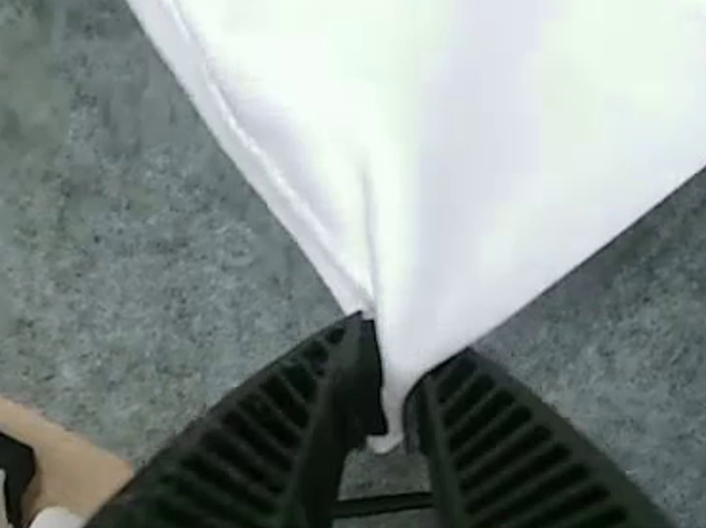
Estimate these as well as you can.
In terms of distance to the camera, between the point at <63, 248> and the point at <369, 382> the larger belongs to the point at <63, 248>.
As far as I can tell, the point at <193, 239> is 7 inches from the camera.
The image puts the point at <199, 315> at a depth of 8 inches.
